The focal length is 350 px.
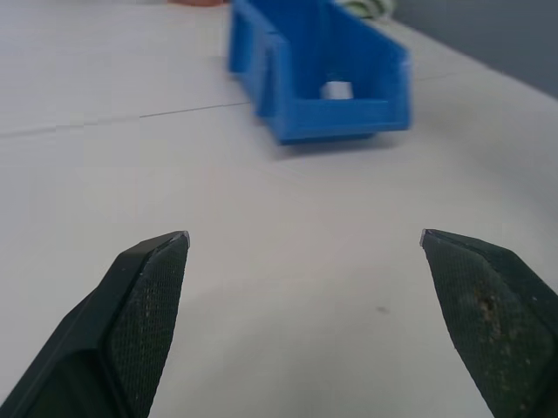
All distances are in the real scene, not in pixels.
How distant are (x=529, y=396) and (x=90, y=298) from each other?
0.082 meters

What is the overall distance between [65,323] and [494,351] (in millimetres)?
83

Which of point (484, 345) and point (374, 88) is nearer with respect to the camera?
point (484, 345)

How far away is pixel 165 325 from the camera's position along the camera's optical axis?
8.1 cm

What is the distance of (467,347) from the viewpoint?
78mm

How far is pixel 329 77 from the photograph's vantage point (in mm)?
365

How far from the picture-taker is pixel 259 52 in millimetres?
272

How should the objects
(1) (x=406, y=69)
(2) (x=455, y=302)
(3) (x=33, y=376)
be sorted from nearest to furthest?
(3) (x=33, y=376) → (2) (x=455, y=302) → (1) (x=406, y=69)

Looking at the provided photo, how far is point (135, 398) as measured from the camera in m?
0.065

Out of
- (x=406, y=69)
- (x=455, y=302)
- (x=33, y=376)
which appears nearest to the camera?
(x=33, y=376)

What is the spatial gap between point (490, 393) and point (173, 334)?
74 millimetres

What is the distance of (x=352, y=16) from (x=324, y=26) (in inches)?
1.66

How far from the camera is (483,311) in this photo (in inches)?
2.85

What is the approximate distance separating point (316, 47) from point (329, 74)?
3.9cm

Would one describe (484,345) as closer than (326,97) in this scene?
Yes

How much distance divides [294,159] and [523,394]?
0.245 metres

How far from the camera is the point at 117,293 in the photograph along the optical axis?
0.213ft

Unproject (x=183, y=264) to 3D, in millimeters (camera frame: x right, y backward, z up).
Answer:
(-28, -100, -16)

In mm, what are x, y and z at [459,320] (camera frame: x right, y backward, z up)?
(43, -82, -26)

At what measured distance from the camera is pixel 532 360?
0.059 meters

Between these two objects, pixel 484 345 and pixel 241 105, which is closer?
pixel 484 345

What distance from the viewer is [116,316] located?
0.060 m

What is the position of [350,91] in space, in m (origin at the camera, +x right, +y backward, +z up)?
(0.070, -0.336, 0.117)
